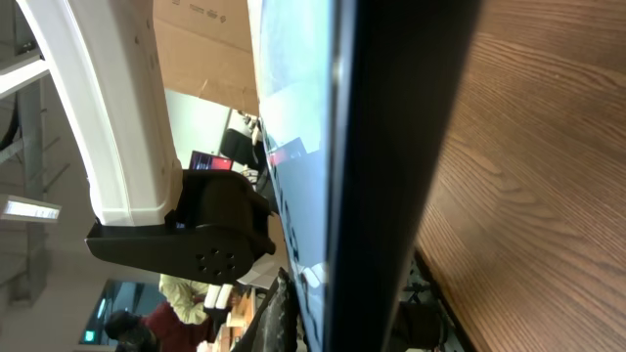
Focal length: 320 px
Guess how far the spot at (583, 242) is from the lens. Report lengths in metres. It's roughly 0.338 meters from the lens.
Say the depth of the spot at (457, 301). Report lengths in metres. Around 0.465 meters.
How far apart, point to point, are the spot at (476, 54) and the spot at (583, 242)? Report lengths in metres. Looks like 0.358 meters.
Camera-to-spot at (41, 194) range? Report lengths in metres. Somewhere near 3.590 meters.
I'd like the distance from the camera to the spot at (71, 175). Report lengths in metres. It's 3.766 meters away.
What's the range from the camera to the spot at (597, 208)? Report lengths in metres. Close to 0.335 meters.
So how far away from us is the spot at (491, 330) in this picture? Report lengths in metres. Around 0.406 meters.
